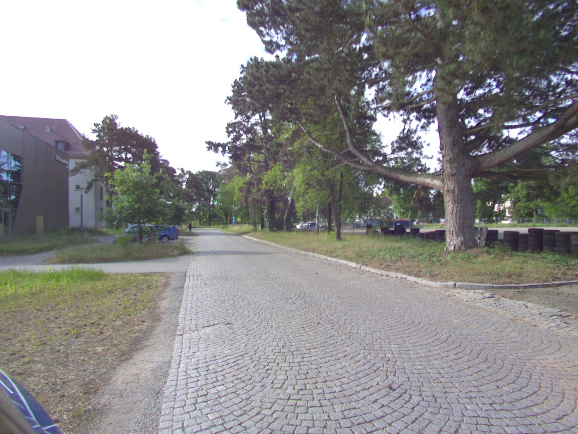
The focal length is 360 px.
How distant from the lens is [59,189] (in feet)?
144

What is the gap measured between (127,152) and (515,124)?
59.8 meters

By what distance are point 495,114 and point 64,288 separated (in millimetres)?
9813

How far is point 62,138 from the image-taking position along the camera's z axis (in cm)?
6095

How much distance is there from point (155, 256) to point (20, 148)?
89.6 feet

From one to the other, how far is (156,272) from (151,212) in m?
10.4

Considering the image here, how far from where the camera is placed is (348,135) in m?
16.8

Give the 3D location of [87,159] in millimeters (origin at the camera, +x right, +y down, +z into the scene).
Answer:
(-30032, -8329, 55324)

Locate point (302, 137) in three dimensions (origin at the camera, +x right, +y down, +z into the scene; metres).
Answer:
(0.76, -4.10, 19.13)

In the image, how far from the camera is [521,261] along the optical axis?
30.2ft

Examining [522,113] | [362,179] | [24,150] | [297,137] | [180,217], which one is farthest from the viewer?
[180,217]

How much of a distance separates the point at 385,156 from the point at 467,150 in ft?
22.8

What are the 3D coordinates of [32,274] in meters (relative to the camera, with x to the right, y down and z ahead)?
(-7.02, 1.53, 10.25)

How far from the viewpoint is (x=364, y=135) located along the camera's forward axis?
19.5m

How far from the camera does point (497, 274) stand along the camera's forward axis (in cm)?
814

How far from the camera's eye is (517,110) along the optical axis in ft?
20.8

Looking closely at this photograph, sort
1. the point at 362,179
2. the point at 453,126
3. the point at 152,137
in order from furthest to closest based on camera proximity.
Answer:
1. the point at 152,137
2. the point at 362,179
3. the point at 453,126

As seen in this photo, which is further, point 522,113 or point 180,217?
point 180,217

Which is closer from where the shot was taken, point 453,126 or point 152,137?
point 453,126

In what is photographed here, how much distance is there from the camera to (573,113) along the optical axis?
974 centimetres

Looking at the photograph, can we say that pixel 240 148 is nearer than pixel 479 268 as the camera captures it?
No

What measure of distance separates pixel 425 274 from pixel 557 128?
5.87m

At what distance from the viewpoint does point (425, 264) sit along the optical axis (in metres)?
10.1
